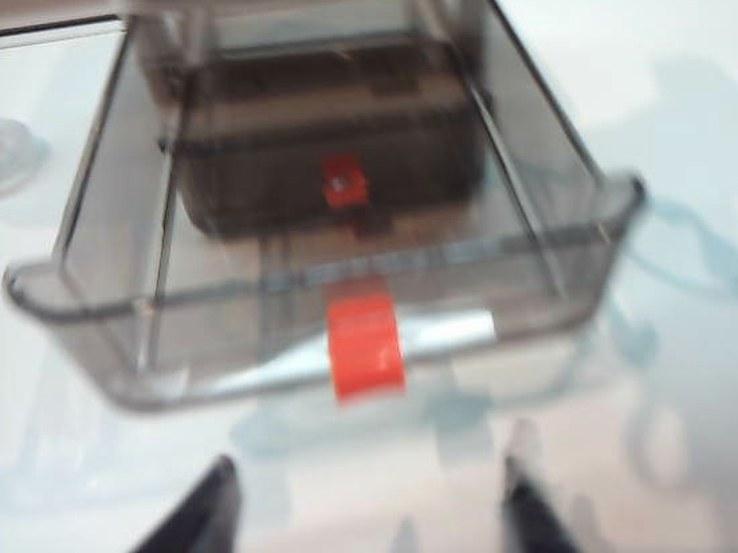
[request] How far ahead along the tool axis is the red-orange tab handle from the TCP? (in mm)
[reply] 35 mm.
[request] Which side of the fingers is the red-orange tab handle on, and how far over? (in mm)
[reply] Left by 5 mm.
